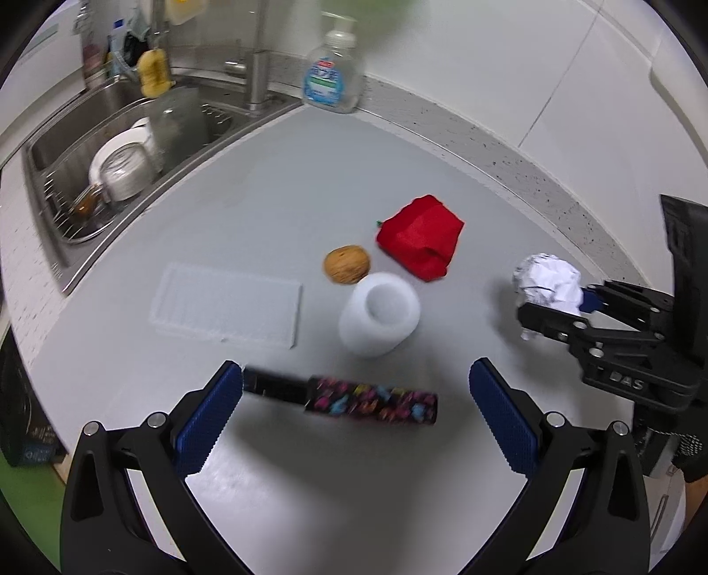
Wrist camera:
- Distance from the soap pump bottle @ (332, 80) to the white roll @ (382, 312)?
- 12.9 inches
- Please estimate the real-world length of the white roll @ (382, 312), taking its longest visible dimension.
- Looks like 2.3 inches.
- How about the white roll @ (382, 312), does it exceed 0.8 inches across? Yes or no?
- yes
- Which of these two is further from the camera: the soap pump bottle @ (332, 80), the white roll @ (382, 312)?
- The soap pump bottle sits farther back.
